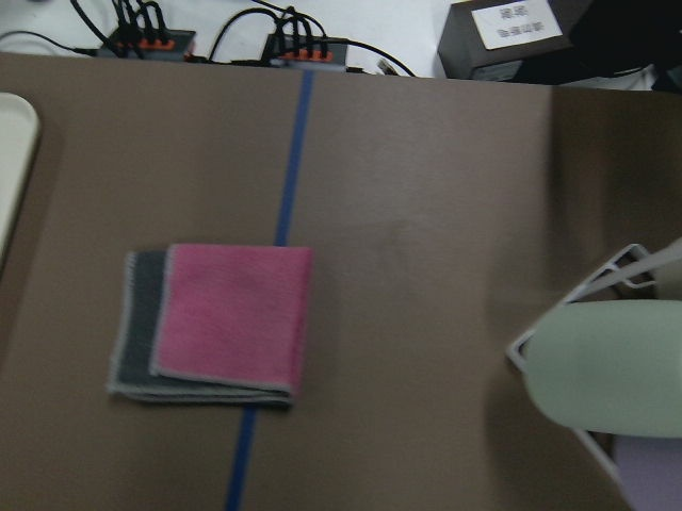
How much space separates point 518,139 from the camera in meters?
0.43

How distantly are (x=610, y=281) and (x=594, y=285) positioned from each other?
0.047 ft

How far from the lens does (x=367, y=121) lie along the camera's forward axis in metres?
0.43

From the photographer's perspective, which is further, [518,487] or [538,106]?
[538,106]

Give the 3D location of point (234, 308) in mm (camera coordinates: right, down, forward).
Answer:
(-80, 41, 372)

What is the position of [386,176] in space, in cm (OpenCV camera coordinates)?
(3.8, -6.5, 40.9)

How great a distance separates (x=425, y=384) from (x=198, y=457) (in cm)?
17.1

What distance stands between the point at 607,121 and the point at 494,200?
0.14 metres

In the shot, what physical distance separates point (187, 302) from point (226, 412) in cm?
8.6

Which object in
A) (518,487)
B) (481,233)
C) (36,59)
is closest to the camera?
(518,487)

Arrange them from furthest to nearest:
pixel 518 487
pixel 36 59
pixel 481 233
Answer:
pixel 36 59 > pixel 481 233 > pixel 518 487

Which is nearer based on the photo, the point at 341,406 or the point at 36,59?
the point at 341,406

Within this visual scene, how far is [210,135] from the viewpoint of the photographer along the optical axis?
0.42 metres

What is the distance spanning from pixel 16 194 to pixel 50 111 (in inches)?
3.04

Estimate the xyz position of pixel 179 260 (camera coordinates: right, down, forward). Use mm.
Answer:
(-124, 5, 378)

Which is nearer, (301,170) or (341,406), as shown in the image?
(341,406)

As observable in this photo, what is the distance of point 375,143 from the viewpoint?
0.42 metres

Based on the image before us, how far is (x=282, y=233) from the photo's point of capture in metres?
0.40

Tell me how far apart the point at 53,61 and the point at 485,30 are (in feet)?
1.49

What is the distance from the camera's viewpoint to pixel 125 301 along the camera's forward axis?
376mm

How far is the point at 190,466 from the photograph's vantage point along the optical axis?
34.8cm

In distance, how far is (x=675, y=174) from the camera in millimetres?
427

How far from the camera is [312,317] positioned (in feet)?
1.23
